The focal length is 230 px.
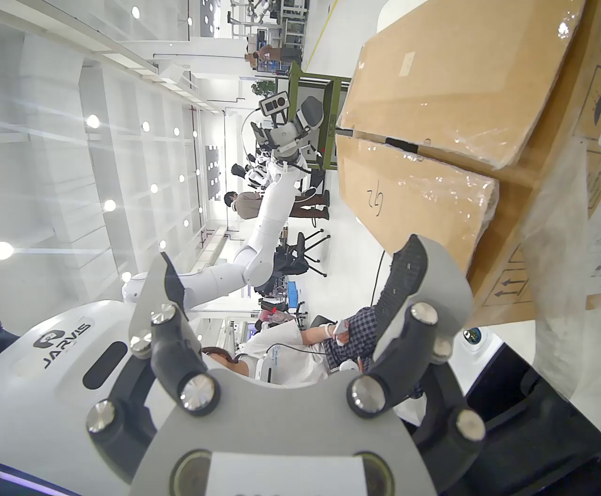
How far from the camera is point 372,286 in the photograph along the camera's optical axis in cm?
184.8

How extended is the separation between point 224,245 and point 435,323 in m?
6.70

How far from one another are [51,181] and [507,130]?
4.73 m

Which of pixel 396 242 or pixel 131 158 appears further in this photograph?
pixel 131 158

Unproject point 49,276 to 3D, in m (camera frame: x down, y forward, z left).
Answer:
(0.551, 3.163, 3.644)

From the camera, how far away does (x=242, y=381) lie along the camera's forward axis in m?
0.06

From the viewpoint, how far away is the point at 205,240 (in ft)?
21.39

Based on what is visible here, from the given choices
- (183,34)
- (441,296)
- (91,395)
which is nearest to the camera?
(441,296)

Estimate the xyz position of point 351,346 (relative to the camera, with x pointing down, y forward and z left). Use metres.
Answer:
(0.452, 0.938, -0.258)

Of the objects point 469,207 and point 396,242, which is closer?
point 469,207

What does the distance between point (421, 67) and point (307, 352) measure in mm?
1102

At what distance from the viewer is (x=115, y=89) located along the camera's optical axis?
387.4cm

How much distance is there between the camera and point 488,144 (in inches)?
4.57

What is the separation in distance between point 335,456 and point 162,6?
712.9 cm

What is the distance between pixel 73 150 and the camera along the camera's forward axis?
3.32 meters

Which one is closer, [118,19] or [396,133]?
[396,133]

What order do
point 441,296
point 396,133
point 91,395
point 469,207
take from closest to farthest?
point 441,296
point 469,207
point 396,133
point 91,395

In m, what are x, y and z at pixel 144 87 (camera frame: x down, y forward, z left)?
(-3.224, 4.504, 3.087)

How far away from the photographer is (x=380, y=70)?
241mm

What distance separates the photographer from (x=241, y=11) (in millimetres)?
4813

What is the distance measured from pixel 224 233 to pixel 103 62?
170.32 inches

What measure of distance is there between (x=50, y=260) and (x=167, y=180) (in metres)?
2.92

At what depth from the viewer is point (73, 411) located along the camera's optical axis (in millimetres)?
223
